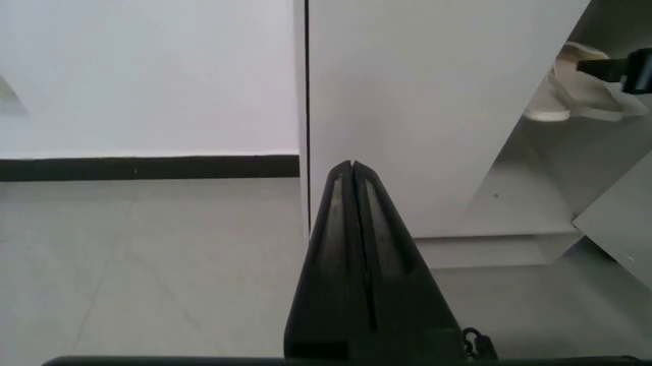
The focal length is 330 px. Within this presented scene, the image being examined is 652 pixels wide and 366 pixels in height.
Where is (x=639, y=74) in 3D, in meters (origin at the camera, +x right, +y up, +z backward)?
(0.260, 0.092, -0.269)

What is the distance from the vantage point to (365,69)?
10.26 inches

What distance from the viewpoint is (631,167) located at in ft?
1.306

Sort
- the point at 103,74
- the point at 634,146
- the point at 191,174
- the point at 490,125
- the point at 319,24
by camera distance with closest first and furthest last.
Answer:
the point at 319,24 → the point at 490,125 → the point at 634,146 → the point at 103,74 → the point at 191,174

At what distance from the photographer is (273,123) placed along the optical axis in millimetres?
570

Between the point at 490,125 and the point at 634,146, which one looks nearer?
the point at 490,125

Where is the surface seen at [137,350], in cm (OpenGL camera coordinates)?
(-26.8, -23.7, -46.9)

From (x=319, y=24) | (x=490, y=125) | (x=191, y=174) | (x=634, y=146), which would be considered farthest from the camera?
(x=191, y=174)

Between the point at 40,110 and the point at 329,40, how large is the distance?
1.798 feet

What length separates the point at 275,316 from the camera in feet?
1.663

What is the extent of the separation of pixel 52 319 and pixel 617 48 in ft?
2.875

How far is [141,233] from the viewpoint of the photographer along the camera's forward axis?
22.86 inches

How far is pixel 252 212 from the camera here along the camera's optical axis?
24.02 inches

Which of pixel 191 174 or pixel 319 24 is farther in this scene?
pixel 191 174

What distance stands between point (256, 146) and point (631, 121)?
54.2 centimetres

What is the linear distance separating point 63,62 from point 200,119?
0.655 feet

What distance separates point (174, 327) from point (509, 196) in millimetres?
548

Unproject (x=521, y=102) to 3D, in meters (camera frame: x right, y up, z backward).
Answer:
(0.178, 0.076, -0.296)

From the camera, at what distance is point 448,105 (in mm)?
293

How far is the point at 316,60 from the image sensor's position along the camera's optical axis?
25.1 cm

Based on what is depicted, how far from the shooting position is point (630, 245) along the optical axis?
0.411 m

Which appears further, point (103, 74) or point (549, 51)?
point (103, 74)

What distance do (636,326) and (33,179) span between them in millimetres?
1088
